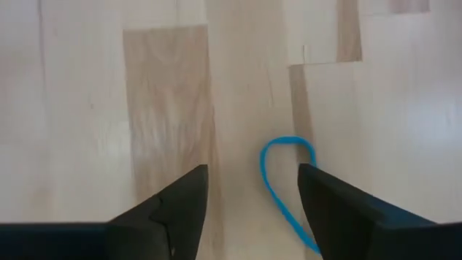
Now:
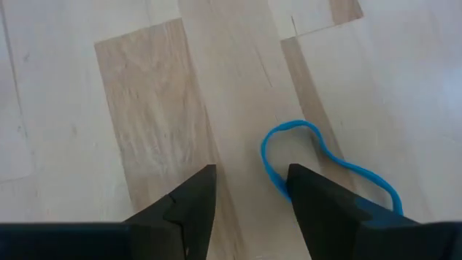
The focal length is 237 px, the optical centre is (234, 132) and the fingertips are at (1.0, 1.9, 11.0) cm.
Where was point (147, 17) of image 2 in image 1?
[175, 17]
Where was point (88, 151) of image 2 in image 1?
[101, 129]
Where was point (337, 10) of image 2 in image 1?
[342, 49]
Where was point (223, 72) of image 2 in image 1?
[234, 83]
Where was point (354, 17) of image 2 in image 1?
[354, 59]
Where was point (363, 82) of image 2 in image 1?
[350, 116]
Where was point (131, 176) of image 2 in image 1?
[137, 159]
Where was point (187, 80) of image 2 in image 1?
[202, 83]
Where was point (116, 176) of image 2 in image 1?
[123, 157]
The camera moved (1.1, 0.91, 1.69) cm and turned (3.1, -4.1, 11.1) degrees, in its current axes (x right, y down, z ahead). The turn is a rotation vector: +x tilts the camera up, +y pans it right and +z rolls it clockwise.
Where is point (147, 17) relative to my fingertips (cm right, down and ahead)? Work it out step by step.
Match in image 1: (175, 17)
Lens distortion: small
Without the rotation = (175, 17) rotated by (-3.1, 4.1, -11.1) degrees = (175, 45)
Disparity in x = 175 - 147 = 28 px
Pixels from centre = 175 - 234 = -59 px
Depth = (focal length * move right - pixels from centre * move ahead) / disparity = (237 * 1.1 - (-59) * 1.69) / 28 = (260.7 - (-99.71)) / 28 = 360.41 / 28 = 12.9 cm
Right of the camera = (x - centre x) * depth / focal length = (147 - 234) * 12.9 / 237 = -4.7 cm
Down from the camera = (y - centre y) * depth / focal length = (17 - 132) * 12.9 / 237 = -6.3 cm
From the fingertips = (right, down, depth) - fingertips = (-4.7, -6.3, 12.9) - (1.0, 1.9, 11.0) = (-5.7, -8.2, 1.9) cm
Between the fingers? no
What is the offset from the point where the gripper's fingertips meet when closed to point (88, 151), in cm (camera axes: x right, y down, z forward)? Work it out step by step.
Match in image 1: (101, 129)
Lens distortion: small
Without the rotation = (101, 129) rotated by (-3.1, 4.1, -11.1) degrees = (125, 165)
Disparity in x = 125 - 88 = 37 px
Pixels from centre = 125 - 234 = -109 px
Depth = (focal length * move right - pixels from centre * move ahead) / disparity = (237 * 1.1 - (-109) * 1.69) / 37 = (260.7 - (-184.21)) / 37 = 444.91 / 37 = 12.0 cm
Right of the camera = (x - centre x) * depth / focal length = (88 - 234) * 12.0 / 237 = -7.4 cm
Down from the camera = (y - centre y) * depth / focal length = (151 - 132) * 12.0 / 237 = 1.0 cm
From the fingertips = (right, down, depth) - fingertips = (-7.4, 1.0, 12.0) - (1.0, 1.9, 11.0) = (-8.4, -0.9, 1.0) cm
Between the fingers? no
